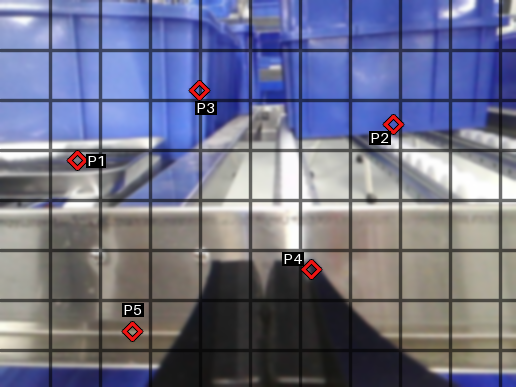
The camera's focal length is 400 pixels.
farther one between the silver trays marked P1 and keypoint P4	the silver trays marked P1
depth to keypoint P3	487 millimeters
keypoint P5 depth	226 millimeters
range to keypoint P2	666 millimeters
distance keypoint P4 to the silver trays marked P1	375 millimeters
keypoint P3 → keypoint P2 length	348 millimeters
